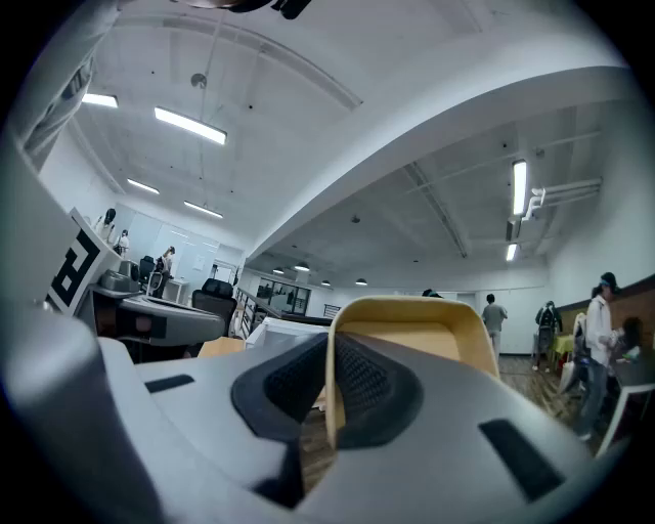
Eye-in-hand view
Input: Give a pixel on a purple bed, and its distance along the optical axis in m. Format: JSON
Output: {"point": null, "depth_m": null}
Input: Do you think the surface at [265, 278] or the surface at [215, 269] is closer to the camera? Format: JSON
Output: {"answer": "surface at [215, 269]"}
Input: Does the container @ [409, 329] fall at a range of less than 0.06 m from the camera? Format: JSON
Output: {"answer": false}
